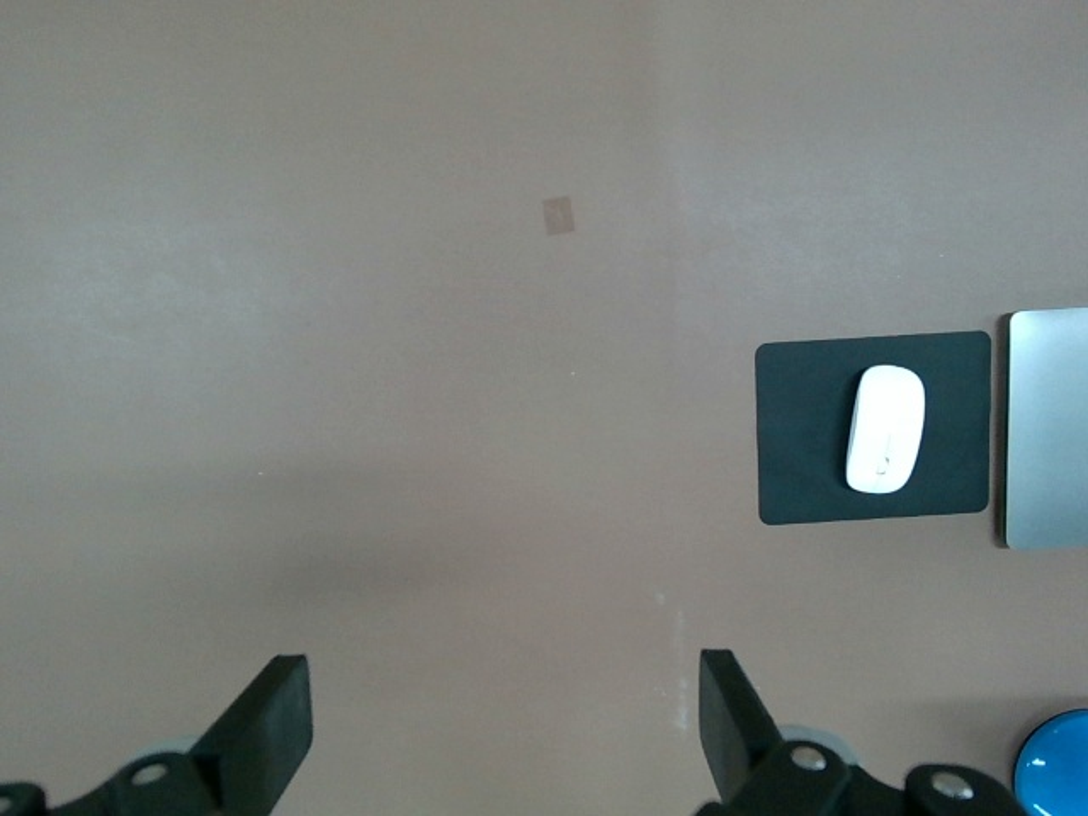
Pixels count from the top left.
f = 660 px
Measure how far the white mouse at (888, 429) and the blue desk lamp at (1059, 767) are from each other. Use a full sentence. The vector from the white mouse to the blue desk lamp has a length of 36.5 centimetres.
gripper aperture needed for the white mouse? Use a full sentence. The estimated width of the white mouse is 6.2 centimetres.
What's the camera depth reading for the white mouse? Use a full sentence. Looking through the camera, the white mouse is about 56.1 centimetres away.
How far does the camera sit from the blue desk lamp? Use a full sentence. The blue desk lamp appears at a camera distance of 60.6 centimetres.
how long the white mouse is? Use a full sentence. The longest visible dimension of the white mouse is 11.2 centimetres.
